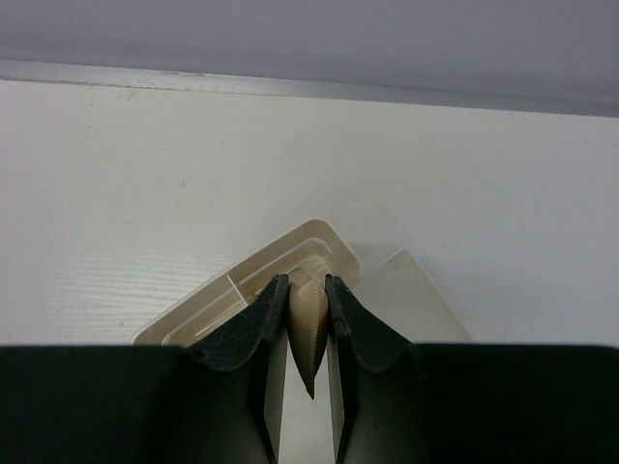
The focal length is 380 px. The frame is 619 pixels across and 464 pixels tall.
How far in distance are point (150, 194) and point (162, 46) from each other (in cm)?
13.8

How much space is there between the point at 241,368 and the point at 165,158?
12.70 inches

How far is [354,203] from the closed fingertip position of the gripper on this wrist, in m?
0.21

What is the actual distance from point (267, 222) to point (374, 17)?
191 mm

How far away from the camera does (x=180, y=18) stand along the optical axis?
0.31 metres

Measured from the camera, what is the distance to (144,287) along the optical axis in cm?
32.4

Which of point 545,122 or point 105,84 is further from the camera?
point 545,122

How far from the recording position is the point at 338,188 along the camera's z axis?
1.155 feet

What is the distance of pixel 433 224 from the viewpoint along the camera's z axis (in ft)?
1.16

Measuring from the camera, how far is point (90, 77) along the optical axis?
1.178ft

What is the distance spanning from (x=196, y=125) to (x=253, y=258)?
19.9cm

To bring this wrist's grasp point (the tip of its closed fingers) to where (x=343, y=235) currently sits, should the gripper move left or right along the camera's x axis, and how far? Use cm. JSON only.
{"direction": "right", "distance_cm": 3.4}

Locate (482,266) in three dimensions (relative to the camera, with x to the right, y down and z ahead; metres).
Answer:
(0.162, 0.033, 0.350)

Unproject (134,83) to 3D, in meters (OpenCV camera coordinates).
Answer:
(-0.164, -0.141, 0.362)

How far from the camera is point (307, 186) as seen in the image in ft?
1.15

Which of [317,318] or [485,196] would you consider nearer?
[317,318]

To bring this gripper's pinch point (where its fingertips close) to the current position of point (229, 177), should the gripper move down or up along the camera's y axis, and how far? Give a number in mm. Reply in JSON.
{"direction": "up", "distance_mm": 69}

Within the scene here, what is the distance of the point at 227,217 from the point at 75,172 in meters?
0.14

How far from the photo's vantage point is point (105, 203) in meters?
0.33

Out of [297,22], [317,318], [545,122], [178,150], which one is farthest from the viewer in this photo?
[545,122]

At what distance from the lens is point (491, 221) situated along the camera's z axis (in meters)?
0.36

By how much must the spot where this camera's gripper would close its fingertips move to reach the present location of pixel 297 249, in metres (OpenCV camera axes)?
(-0.005, -0.010, 0.063)

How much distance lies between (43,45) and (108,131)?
0.342 ft

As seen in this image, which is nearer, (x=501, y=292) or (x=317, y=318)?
(x=317, y=318)

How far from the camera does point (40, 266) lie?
320 mm

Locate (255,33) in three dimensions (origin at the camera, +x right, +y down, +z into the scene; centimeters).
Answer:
(-4.4, -17.1, 32.7)

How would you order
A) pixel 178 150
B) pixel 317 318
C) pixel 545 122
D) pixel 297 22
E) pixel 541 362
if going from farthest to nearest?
pixel 545 122 → pixel 178 150 → pixel 297 22 → pixel 317 318 → pixel 541 362
